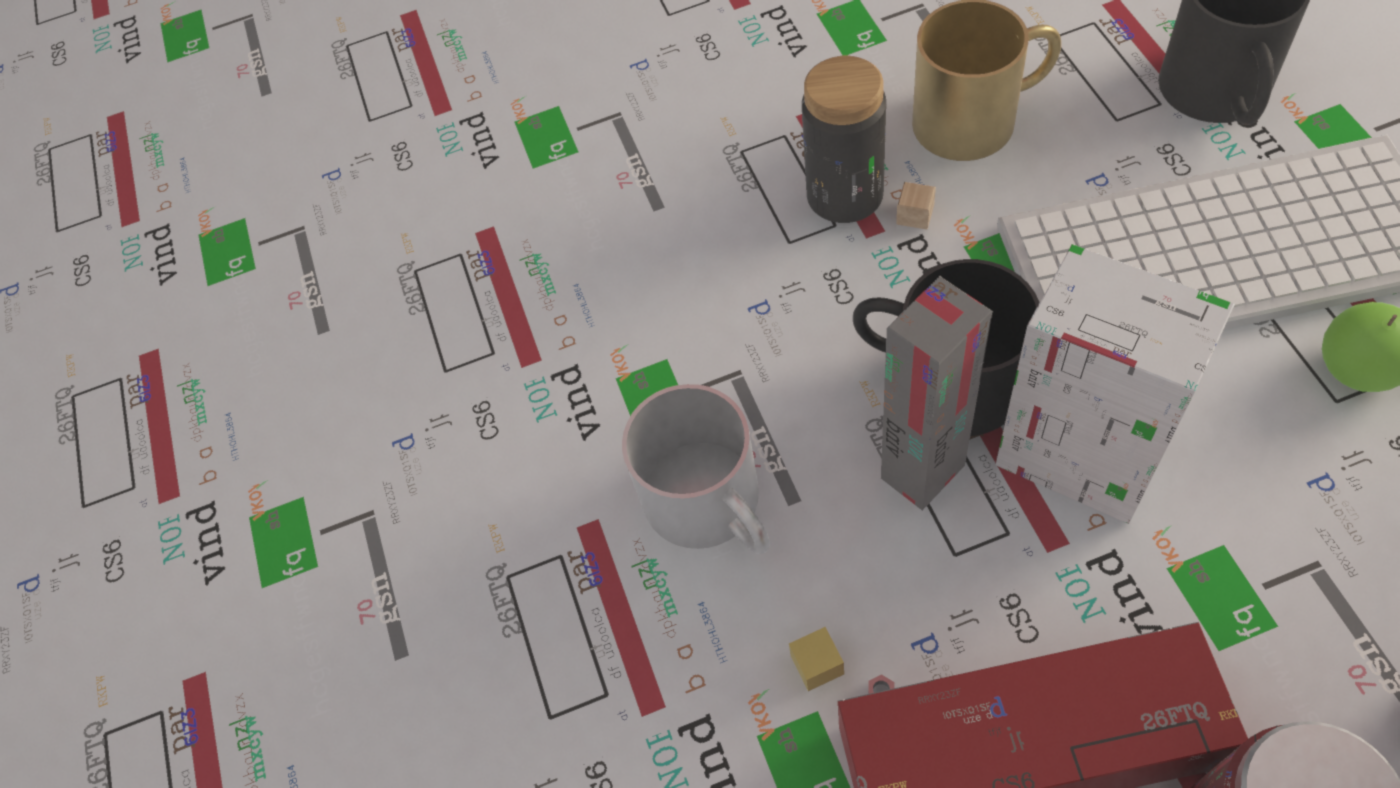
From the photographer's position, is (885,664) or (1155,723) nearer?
(1155,723)

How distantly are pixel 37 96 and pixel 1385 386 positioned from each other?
1.161 meters

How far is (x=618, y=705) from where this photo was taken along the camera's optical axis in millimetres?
749

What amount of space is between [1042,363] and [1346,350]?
0.247 meters

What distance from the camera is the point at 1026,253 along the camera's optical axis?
2.849 ft

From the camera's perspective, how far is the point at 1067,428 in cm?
71.4

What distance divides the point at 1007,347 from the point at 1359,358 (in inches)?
8.79

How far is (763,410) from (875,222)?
0.614 feet

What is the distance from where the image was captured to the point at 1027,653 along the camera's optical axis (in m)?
0.735

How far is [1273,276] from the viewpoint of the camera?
83.4 cm

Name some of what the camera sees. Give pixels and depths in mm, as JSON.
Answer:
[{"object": "keyboard", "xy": [1241, 231], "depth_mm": 853}, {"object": "mug", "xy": [980, 101], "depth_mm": 878}]

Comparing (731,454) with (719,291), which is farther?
(719,291)

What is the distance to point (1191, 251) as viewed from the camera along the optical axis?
852 millimetres

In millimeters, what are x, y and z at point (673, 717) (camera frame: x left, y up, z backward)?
(17, -205, -741)

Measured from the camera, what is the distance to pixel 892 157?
947 millimetres

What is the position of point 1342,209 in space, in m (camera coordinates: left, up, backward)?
(-0.470, 0.135, -0.854)

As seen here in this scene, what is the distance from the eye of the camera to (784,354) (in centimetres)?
86.5

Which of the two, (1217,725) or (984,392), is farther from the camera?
(984,392)
